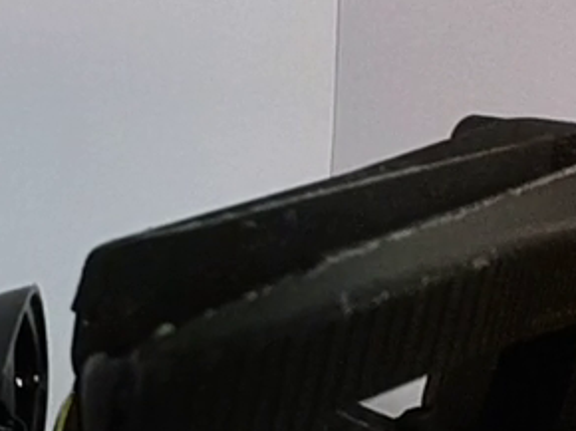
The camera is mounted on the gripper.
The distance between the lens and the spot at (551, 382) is 8.3 cm.
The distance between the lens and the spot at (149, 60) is 68.0 cm.
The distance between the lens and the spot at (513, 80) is 80.9 cm.
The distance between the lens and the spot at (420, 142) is 89.7 cm.
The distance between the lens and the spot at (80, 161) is 63.2 cm.
